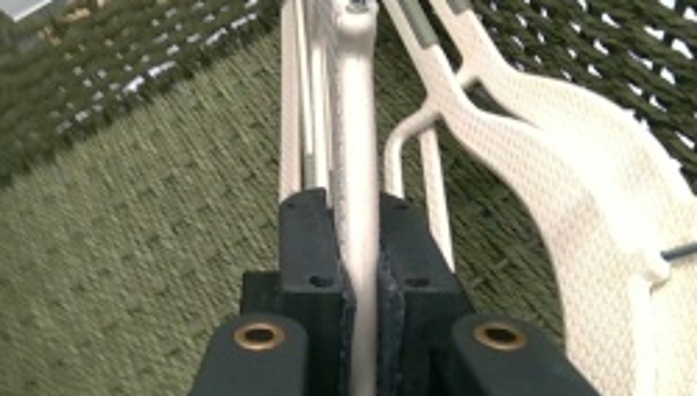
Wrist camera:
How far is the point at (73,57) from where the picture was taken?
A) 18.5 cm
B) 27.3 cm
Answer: B
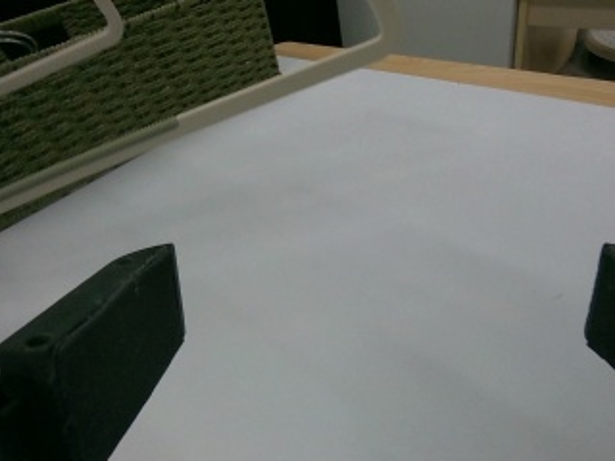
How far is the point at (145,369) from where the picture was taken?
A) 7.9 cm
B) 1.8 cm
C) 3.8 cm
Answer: A
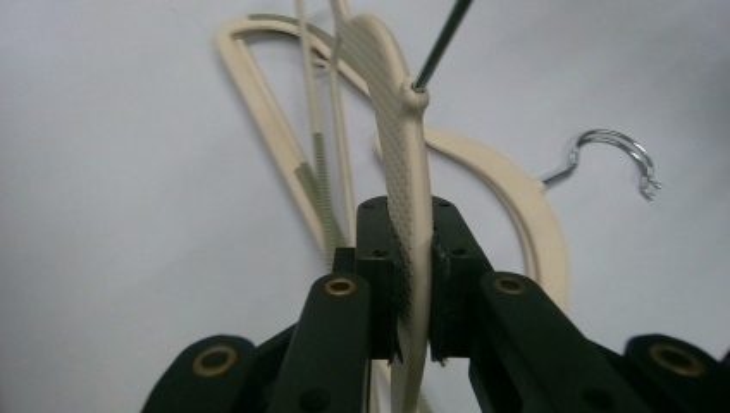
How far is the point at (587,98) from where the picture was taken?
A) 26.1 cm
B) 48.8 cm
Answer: A
